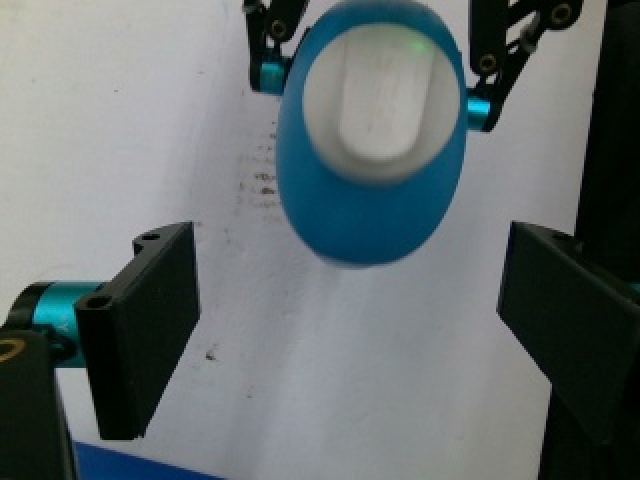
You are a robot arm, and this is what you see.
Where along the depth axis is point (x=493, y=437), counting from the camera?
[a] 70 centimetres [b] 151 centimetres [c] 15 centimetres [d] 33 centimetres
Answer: d
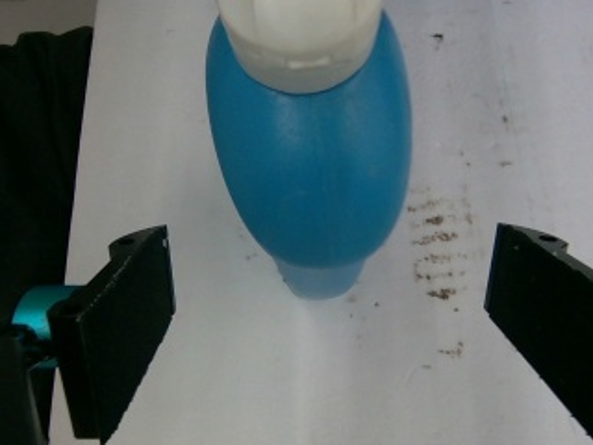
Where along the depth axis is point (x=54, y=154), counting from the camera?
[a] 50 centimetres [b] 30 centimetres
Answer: b
